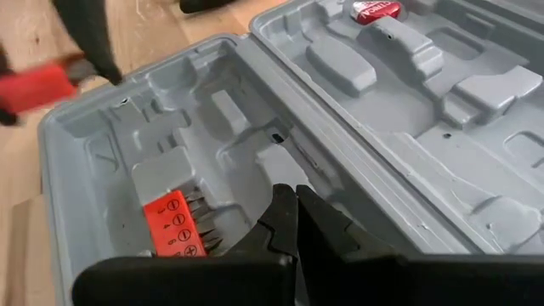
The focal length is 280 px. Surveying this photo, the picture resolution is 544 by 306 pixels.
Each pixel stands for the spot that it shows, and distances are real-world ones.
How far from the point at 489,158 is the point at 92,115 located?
0.684ft

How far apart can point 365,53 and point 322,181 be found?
0.102 meters

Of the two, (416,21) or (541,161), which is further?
(416,21)

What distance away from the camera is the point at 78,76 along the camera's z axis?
86mm

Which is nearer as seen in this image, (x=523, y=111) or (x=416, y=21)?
(x=523, y=111)

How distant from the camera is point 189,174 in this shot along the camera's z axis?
0.421 feet

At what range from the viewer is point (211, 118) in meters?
0.158

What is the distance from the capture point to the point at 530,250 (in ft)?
0.347

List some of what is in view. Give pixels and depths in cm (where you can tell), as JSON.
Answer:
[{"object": "red bit strip", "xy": [174, 225]}, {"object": "hinge ridge", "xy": [341, 127], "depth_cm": 13.1}]

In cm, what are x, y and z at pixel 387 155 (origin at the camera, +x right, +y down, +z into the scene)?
(5.1, 0.1, 12.1)

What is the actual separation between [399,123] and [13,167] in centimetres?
22.6

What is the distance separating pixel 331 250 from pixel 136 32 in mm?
240

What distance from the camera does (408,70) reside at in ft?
0.533

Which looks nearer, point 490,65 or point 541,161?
point 541,161

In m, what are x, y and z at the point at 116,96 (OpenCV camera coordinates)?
(-0.089, -0.033, 0.156)

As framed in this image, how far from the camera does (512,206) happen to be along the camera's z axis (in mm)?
112

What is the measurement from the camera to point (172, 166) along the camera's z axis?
0.435ft

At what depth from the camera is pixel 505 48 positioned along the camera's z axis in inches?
6.57
